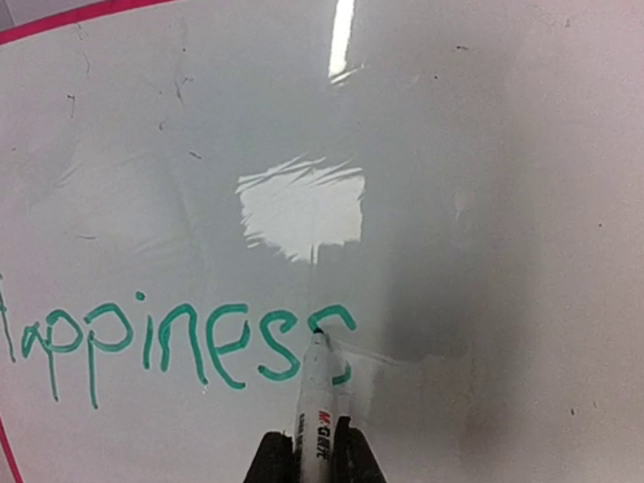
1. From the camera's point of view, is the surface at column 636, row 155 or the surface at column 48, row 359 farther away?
The surface at column 48, row 359
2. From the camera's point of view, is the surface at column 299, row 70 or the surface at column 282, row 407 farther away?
The surface at column 282, row 407
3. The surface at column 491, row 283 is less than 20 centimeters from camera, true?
Yep
